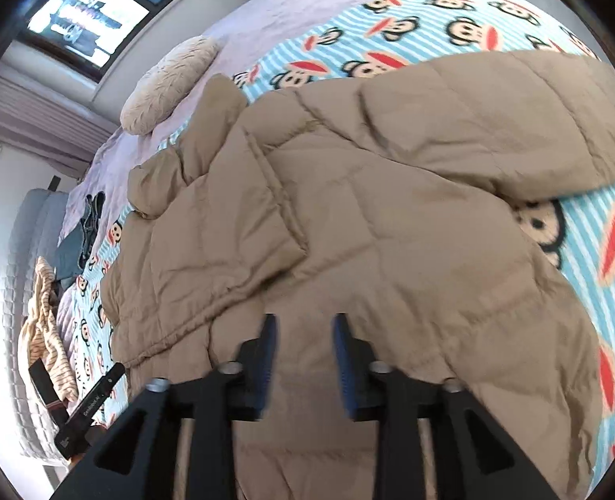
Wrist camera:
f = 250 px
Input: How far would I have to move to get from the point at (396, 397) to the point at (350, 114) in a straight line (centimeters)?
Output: 19.9cm.
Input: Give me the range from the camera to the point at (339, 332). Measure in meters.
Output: 0.100m.
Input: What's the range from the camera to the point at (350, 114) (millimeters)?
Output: 181mm.
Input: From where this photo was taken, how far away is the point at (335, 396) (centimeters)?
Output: 12.3cm.
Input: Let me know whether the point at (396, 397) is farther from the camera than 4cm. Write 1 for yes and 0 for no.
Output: 1
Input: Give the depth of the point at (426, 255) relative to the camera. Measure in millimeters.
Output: 123mm.
